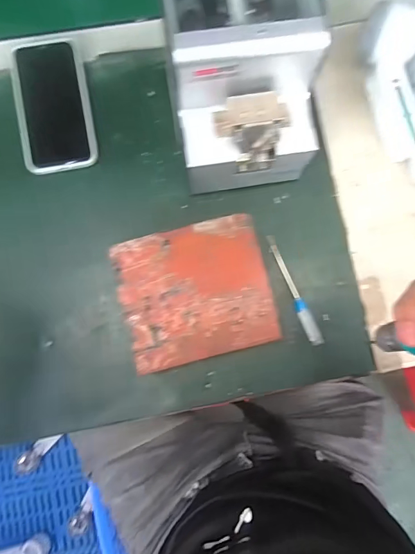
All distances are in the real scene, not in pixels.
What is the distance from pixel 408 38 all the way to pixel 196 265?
0.332m

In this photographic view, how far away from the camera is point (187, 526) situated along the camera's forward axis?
0.435m

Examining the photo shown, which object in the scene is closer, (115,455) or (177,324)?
(177,324)

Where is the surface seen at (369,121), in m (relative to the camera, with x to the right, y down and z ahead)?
(0.188, -0.180, 0.442)

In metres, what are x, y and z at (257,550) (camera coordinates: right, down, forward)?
(0.044, 0.241, 0.333)

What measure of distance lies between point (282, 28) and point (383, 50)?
17.5 centimetres

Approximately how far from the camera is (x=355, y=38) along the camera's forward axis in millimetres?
466

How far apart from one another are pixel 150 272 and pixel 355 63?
35.3 cm

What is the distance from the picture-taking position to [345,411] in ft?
1.776

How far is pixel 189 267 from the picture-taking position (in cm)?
37.4

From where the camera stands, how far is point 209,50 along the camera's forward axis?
298mm

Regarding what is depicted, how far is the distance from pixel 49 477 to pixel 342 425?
35.36 inches

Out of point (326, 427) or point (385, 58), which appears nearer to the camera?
point (385, 58)

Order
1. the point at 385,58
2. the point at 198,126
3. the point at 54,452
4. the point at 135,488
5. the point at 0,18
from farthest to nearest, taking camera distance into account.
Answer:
the point at 54,452, the point at 0,18, the point at 135,488, the point at 385,58, the point at 198,126

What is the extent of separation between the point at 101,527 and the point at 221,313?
56.2 centimetres

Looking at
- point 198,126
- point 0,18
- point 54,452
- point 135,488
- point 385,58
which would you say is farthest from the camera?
point 54,452

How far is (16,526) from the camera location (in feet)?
3.436

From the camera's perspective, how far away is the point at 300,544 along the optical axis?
34.8 cm

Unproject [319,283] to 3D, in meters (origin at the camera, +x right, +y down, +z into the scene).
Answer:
(0.123, 0.008, 0.416)

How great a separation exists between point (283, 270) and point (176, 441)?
0.307 meters

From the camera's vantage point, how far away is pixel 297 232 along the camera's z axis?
42.4 cm

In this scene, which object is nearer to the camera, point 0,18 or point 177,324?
point 177,324

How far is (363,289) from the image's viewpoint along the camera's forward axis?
413 millimetres
